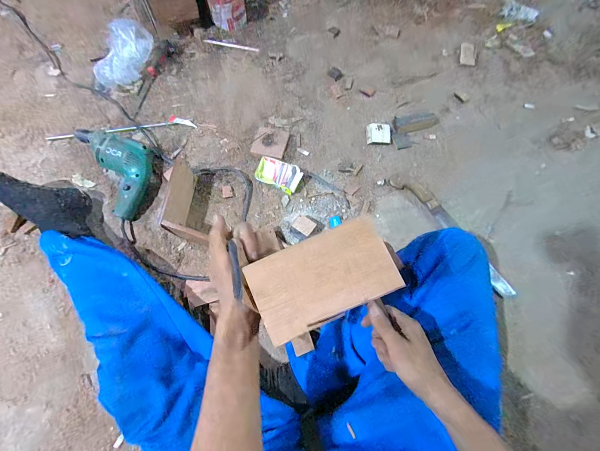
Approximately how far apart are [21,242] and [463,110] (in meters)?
1.127

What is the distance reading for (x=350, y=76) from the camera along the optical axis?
2.507 ft

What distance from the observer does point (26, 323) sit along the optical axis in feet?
1.932

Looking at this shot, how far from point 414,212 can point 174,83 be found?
73.3 cm

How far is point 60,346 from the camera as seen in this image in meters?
0.561

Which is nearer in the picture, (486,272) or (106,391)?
(106,391)

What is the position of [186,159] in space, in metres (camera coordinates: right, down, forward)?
(-0.279, -0.162, 0.687)

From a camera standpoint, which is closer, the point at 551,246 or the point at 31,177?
the point at 551,246

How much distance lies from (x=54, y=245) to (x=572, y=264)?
1.023 m

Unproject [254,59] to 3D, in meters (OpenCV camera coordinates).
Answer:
(-0.132, -0.481, 0.810)

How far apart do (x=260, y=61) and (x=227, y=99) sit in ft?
0.521

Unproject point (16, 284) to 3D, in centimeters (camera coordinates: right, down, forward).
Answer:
(-62.5, 12.9, 61.5)

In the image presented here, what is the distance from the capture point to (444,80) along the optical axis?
75.2cm

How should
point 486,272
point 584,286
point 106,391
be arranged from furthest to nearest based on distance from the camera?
point 584,286 > point 486,272 > point 106,391

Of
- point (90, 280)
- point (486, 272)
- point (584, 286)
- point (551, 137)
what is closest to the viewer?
point (486, 272)

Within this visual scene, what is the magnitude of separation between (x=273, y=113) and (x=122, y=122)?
399 mm

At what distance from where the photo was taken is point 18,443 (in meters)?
0.512

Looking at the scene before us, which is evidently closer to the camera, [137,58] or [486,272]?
[486,272]

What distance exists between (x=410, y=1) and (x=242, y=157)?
0.769m

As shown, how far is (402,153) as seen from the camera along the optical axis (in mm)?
675

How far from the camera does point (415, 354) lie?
343mm

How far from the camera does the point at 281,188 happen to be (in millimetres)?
632

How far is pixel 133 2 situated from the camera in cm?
92.3
